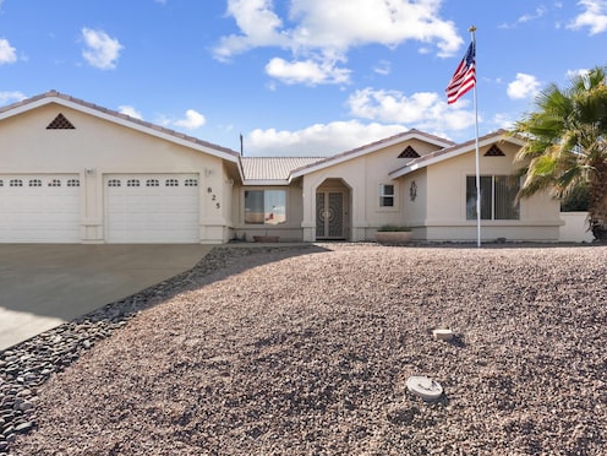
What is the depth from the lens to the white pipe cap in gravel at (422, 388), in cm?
397.5
